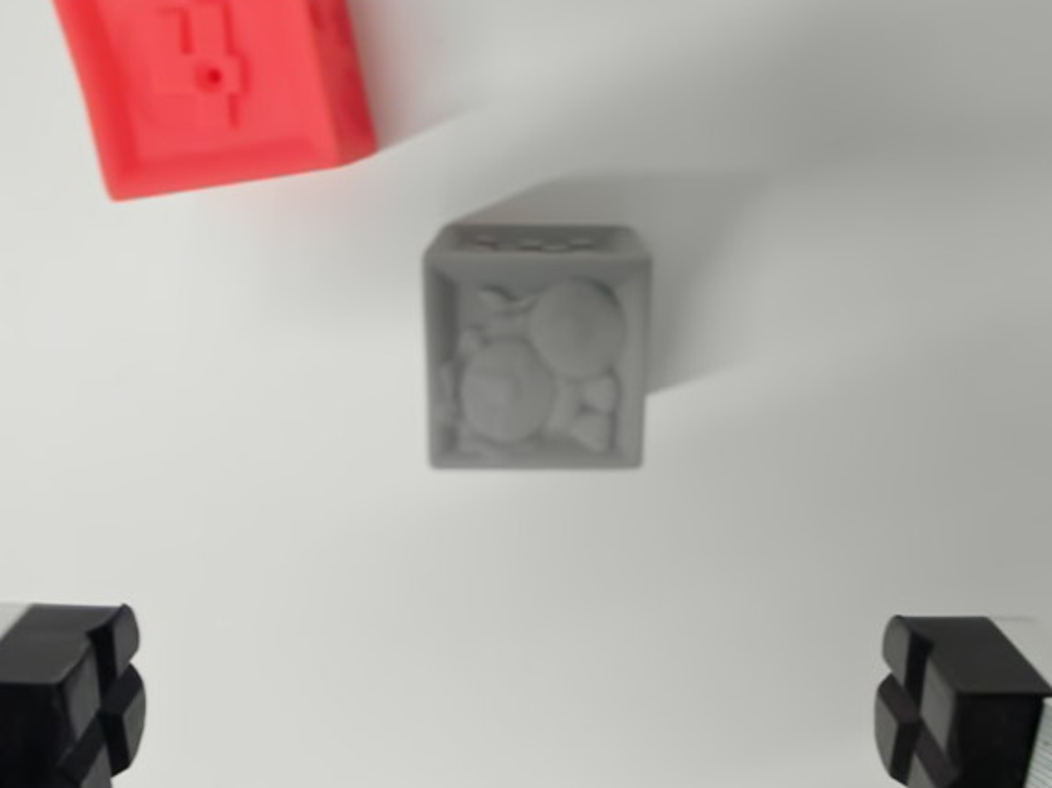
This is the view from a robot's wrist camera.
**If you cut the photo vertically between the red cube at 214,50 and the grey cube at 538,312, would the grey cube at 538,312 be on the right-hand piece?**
Yes.

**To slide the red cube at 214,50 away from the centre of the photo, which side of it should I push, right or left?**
Right.

